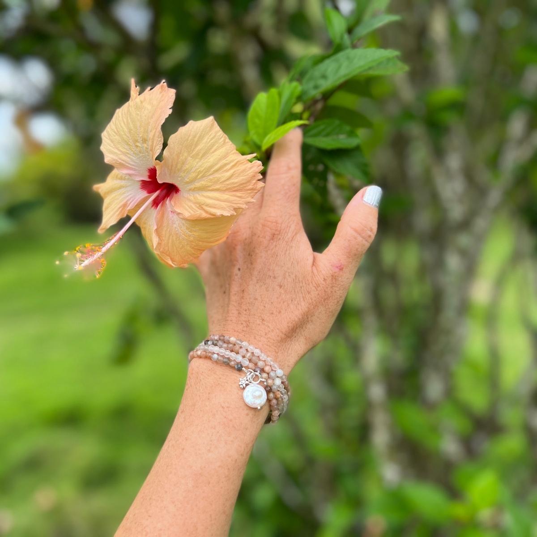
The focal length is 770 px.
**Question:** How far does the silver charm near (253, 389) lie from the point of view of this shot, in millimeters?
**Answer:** It's 490 mm away.

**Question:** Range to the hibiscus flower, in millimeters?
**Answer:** That's 489 mm.

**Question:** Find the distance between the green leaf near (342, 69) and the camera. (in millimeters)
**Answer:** It's about 516 mm away.

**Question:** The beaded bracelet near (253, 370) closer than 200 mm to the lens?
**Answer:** no

